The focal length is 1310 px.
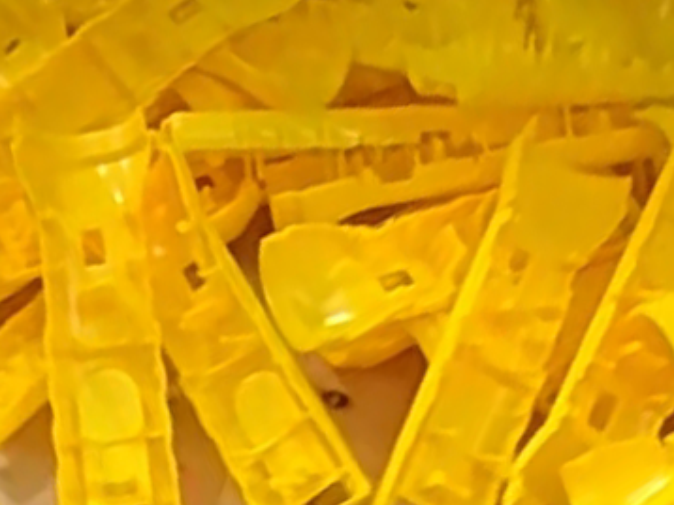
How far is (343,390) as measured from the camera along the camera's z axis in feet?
1.723

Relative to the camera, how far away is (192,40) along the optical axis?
1.859ft

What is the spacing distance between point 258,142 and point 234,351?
9.6 cm

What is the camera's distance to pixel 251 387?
48.1 cm

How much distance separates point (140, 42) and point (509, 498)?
0.806ft

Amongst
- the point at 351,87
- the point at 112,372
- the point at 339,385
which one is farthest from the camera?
the point at 351,87

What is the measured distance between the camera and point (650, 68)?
581 millimetres

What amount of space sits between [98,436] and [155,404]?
23 mm

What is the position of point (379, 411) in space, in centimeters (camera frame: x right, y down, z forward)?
(1.7, 6.3, 52.1)

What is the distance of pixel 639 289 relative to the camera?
1.586ft

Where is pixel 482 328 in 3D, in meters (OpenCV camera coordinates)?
(0.053, 0.028, 0.479)

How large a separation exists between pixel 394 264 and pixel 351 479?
0.318ft

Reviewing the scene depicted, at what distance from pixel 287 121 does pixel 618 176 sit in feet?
0.457

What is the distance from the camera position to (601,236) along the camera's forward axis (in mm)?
512

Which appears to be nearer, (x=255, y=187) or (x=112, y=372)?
(x=112, y=372)

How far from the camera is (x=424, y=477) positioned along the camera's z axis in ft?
1.515

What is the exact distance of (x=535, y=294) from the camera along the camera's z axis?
19.46 inches

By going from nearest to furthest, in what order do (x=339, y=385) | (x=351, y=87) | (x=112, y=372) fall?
1. (x=112, y=372)
2. (x=339, y=385)
3. (x=351, y=87)

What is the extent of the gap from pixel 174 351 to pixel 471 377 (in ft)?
0.359

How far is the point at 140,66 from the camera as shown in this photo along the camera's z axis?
0.559m

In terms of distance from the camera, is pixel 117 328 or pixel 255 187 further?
pixel 255 187

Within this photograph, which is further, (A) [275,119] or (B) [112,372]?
(A) [275,119]

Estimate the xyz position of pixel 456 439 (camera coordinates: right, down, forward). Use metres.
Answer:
(0.042, 0.066, 0.464)
